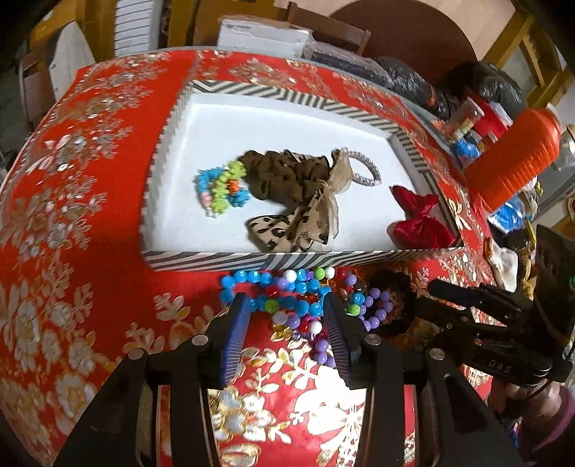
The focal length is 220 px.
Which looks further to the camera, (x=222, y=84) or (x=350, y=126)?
(x=350, y=126)

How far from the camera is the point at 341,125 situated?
0.29m

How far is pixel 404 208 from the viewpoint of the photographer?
0.25 m

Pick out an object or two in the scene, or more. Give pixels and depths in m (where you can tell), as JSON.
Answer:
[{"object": "leopard bow", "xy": [287, 230], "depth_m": 0.159}, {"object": "brown scrunchie", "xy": [287, 176], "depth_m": 0.185}, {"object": "orange ribbed bottle", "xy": [514, 161]}, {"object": "striped-rim white tray", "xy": [215, 259], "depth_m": 0.126}]

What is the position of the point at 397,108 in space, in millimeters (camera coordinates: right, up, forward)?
(293, 357, 463)

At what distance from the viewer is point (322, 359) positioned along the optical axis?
14.2cm

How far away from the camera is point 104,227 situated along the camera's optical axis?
135 mm

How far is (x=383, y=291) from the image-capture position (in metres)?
0.17

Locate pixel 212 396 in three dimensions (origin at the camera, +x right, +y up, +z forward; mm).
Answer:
(-50, -101, 112)

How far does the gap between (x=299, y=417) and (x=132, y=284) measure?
0.497 ft

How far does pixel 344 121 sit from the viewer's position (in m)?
0.29

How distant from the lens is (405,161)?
298 mm

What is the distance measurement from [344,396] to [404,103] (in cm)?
75.1

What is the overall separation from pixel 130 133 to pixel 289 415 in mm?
310

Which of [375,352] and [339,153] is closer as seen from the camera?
[375,352]

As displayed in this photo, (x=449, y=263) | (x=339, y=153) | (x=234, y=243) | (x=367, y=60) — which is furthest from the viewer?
(x=367, y=60)

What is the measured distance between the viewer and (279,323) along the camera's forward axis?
0.445ft

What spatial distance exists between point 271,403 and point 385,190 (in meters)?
0.26
